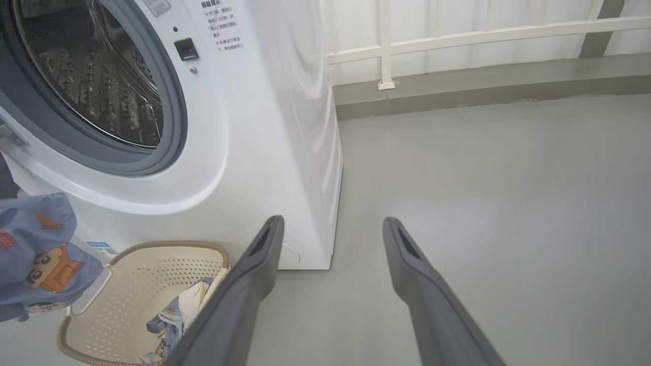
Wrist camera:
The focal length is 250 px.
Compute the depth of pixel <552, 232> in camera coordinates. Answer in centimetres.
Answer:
49.2 cm
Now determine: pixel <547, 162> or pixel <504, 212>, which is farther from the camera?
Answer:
pixel <547, 162>
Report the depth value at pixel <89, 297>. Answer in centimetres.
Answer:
43.4 cm
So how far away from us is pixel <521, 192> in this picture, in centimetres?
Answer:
59.0 cm
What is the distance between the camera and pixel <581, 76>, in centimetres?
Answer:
88.1 cm
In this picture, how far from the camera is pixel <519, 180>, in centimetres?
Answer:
62.0 cm
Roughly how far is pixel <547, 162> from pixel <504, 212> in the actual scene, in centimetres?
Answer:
24.0 cm
